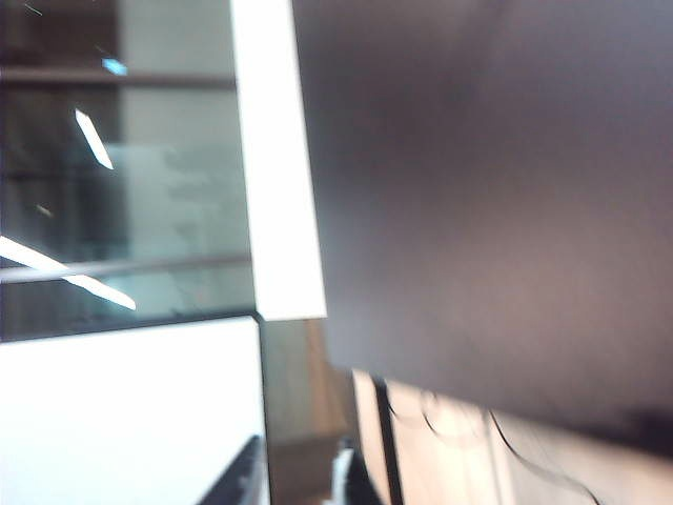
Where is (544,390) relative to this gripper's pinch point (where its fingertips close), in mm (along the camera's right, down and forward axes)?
(51, -8, 5)

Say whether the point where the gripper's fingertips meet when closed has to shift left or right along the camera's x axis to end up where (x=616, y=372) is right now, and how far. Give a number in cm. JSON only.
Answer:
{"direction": "right", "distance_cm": 5.5}

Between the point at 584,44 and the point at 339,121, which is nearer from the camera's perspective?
the point at 584,44

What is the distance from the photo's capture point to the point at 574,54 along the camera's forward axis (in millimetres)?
87

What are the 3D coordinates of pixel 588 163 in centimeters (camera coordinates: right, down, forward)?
(4.3, -1.5, 8.5)

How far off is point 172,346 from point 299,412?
4.225 ft

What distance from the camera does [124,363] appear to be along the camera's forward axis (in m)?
1.241

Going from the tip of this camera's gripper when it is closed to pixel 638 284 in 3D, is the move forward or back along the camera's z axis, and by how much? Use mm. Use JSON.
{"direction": "back", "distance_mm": 20}

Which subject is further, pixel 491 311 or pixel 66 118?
pixel 66 118

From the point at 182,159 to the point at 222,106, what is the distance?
34.8 cm

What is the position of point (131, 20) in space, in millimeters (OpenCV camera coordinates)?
(-1059, -1160, 2417)

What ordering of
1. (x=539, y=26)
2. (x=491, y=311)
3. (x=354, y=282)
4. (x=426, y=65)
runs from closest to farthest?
(x=539, y=26) → (x=491, y=311) → (x=426, y=65) → (x=354, y=282)

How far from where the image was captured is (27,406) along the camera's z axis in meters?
0.997

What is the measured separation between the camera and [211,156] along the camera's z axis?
8.362 ft

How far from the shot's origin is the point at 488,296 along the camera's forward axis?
0.391 feet

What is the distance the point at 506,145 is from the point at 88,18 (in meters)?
2.893

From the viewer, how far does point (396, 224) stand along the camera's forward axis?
0.176 metres

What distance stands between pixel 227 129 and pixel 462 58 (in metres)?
2.553

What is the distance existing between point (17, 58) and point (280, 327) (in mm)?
1944

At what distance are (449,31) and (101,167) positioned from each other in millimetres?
2714

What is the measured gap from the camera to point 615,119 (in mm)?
79

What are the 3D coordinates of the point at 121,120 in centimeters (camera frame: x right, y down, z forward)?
(-113.5, -67.0, 246.8)

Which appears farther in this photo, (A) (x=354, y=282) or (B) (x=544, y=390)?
(A) (x=354, y=282)

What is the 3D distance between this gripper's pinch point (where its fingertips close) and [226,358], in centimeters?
126.2

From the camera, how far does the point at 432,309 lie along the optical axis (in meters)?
0.150

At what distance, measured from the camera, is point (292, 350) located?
8.027ft

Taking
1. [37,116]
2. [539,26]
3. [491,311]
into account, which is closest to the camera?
[539,26]
